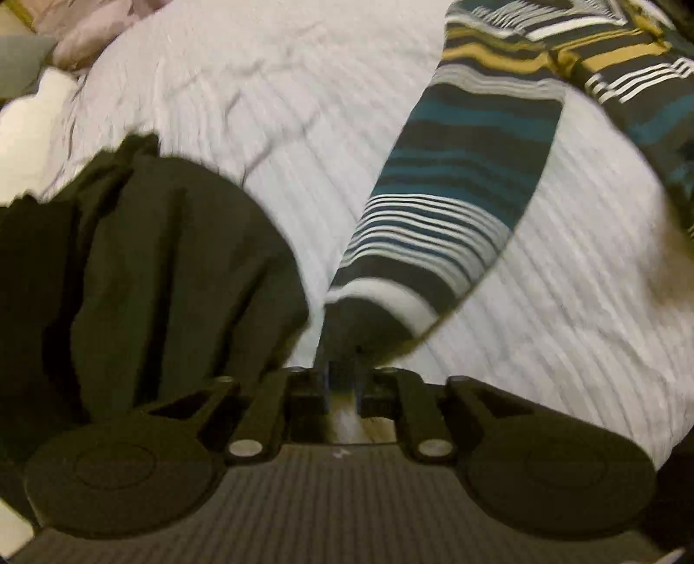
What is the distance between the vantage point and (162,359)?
0.188 metres

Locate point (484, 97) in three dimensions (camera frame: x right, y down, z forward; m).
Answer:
(0.141, -0.183, 0.262)

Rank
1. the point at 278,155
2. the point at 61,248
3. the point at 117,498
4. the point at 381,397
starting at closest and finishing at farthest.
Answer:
the point at 117,498, the point at 381,397, the point at 61,248, the point at 278,155

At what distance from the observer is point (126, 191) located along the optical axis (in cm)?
24.3

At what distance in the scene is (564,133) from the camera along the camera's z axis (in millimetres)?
237

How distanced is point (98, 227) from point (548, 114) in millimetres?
424

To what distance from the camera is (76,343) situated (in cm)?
16.4

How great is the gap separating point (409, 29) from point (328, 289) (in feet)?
1.258

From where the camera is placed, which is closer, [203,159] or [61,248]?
[61,248]

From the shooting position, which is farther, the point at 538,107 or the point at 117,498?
the point at 538,107

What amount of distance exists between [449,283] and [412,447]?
16.0 cm

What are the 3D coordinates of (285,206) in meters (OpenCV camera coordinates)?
(-0.046, -0.066, 0.270)

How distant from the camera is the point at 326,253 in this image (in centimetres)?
24.6

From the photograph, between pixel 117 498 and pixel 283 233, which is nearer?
pixel 117 498

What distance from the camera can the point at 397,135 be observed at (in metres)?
0.278

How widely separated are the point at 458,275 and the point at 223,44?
0.541 meters

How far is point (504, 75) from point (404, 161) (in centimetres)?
18.3

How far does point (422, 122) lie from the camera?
26.3cm

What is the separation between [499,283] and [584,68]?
301 millimetres

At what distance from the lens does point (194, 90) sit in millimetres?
384

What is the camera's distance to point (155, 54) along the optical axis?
50.0 cm

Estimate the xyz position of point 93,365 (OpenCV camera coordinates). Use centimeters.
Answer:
(-15.7, 5.2, 16.1)

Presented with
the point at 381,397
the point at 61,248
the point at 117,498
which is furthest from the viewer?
the point at 61,248
